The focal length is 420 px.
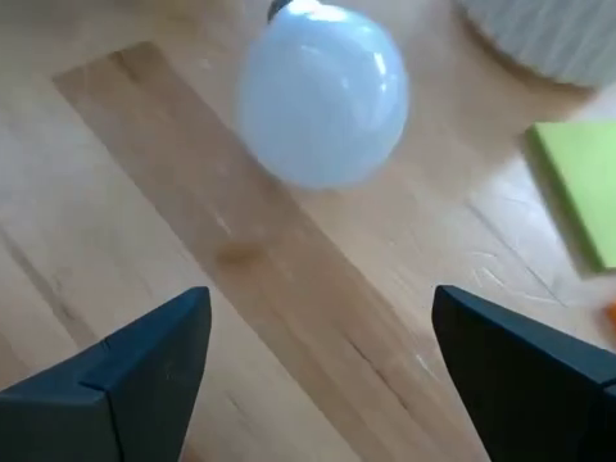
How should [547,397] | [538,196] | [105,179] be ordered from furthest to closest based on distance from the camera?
[538,196] > [105,179] > [547,397]

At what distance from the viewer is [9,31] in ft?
0.507

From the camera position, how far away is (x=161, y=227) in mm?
140

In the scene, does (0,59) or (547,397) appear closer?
(547,397)

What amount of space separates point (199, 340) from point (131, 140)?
0.297 ft

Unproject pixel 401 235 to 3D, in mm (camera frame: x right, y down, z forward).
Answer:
(36, 2, 167)

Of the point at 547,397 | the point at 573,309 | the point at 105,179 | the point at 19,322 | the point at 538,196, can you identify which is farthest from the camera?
the point at 538,196

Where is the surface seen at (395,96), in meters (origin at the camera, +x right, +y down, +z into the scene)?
(0.028, -0.043, 0.134)

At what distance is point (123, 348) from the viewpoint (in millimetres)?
69

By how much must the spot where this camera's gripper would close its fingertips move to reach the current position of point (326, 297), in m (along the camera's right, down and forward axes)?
(0.002, 0.004, 0.038)

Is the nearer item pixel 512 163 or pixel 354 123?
pixel 354 123

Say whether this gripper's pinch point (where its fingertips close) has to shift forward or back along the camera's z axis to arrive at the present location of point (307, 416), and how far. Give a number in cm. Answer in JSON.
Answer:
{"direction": "forward", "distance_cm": 2.0}

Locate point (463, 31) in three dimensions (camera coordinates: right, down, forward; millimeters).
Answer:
(86, -110, 234)

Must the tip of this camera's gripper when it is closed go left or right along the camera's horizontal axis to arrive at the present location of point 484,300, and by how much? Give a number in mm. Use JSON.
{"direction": "right", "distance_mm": 35}

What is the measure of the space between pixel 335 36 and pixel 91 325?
0.114 meters

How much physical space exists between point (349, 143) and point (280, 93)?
2.6cm

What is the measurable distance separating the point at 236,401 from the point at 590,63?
21.8 cm

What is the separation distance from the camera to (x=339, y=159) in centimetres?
13.3

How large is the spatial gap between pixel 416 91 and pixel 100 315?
169mm

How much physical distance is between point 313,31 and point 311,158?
0.038m

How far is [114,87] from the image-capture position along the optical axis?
0.517ft

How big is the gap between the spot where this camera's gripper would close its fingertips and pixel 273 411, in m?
0.043

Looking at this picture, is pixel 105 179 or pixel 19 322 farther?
pixel 105 179

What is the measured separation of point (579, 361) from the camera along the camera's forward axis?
0.067m

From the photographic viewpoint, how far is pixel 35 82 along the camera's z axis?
14.9cm

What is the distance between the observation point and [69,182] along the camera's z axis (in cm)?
13.7

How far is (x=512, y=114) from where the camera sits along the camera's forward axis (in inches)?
8.52
